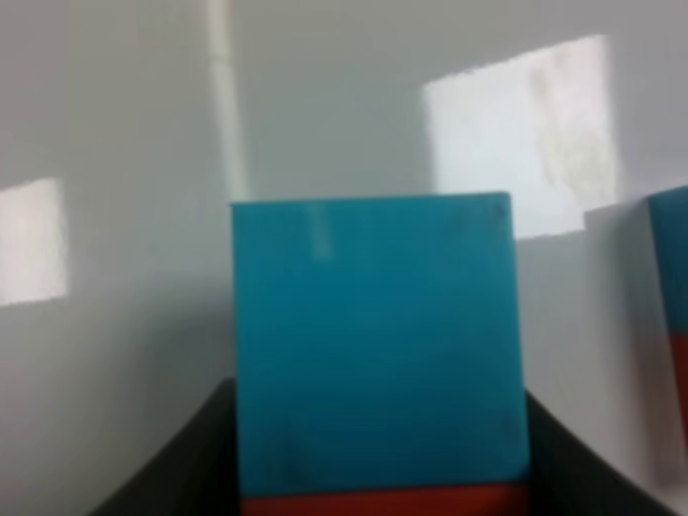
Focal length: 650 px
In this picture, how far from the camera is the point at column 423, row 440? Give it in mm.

It's about 102 millimeters away.

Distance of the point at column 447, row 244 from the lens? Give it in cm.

It's 10.7 centimeters away.

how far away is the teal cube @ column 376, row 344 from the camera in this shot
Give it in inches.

Maybe 4.1 inches.

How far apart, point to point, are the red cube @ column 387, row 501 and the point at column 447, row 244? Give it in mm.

The distance is about 42 millimeters.

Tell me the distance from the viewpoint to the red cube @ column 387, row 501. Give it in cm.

10.2 centimeters.

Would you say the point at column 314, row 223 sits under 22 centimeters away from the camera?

Yes

